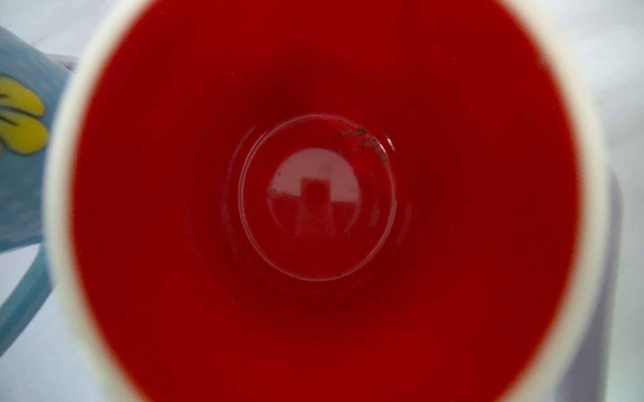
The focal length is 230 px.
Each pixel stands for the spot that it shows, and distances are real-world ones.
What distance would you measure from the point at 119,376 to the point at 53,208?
0.107ft

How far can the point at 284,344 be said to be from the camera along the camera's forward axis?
6.9cm

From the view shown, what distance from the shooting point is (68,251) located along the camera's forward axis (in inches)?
1.72

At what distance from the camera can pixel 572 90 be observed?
1.61 inches

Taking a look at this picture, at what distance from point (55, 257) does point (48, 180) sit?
0.048 feet

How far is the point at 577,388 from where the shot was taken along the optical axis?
10.2 cm

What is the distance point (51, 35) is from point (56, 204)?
0.170 metres

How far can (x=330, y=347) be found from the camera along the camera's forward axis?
0.069 metres

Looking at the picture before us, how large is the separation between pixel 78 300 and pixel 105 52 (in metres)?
0.045

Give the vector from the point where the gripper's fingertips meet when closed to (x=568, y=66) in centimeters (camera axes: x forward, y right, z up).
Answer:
(-5.3, 4.8, 7.2)

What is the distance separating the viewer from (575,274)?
0.039 meters

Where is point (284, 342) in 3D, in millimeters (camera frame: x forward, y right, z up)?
(70, -9, -44)

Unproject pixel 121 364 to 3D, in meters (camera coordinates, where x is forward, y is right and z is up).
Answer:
(0.041, -0.035, -0.030)

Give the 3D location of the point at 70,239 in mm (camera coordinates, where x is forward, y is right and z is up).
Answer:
(44, -48, -9)

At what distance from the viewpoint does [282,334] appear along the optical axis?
2.86 inches

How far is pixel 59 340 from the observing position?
0.409ft

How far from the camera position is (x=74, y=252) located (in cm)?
4.4
